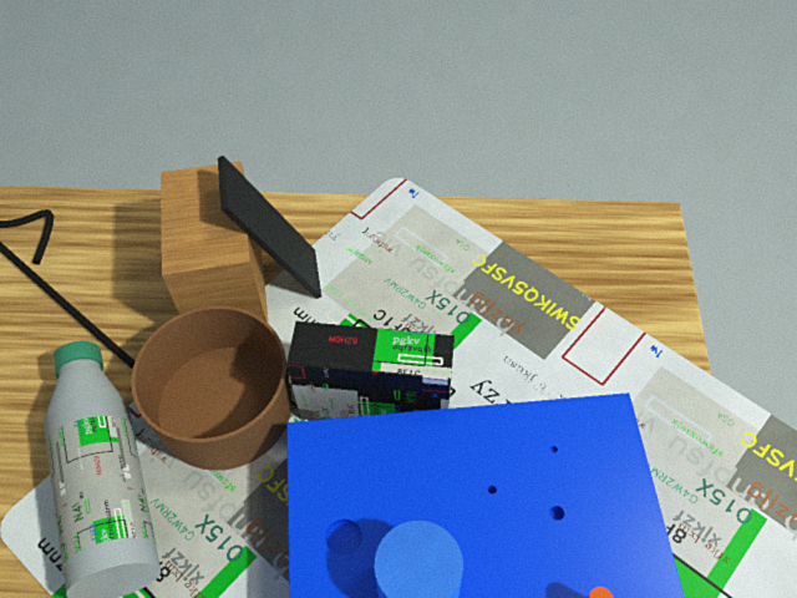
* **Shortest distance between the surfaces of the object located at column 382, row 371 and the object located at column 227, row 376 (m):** 0.005 metres
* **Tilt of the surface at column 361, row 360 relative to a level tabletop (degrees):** 0 deg
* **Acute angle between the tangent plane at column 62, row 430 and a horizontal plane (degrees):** 22 deg
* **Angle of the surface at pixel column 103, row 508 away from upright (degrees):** 74 deg
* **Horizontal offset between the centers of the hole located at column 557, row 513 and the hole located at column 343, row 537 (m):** 0.119 metres
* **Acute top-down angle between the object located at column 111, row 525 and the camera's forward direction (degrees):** 18 deg
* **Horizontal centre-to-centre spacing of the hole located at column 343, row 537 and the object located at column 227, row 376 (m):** 0.134 metres
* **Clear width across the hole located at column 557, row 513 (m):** 0.008 metres
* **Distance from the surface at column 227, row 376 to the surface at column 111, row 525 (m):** 0.131 metres
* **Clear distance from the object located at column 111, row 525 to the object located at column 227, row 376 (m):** 0.010 metres
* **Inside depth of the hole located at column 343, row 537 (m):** 0.005 metres
